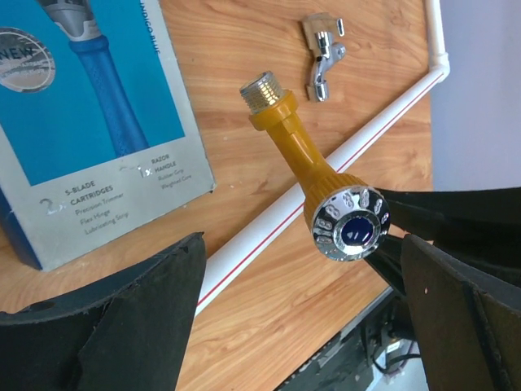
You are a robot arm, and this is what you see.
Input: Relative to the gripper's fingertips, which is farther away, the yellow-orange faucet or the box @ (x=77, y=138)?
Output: The box.
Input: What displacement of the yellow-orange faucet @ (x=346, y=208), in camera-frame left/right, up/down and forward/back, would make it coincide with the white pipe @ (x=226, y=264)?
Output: Left: 7.8 cm; down: 4.5 cm; forward: 11.2 cm.
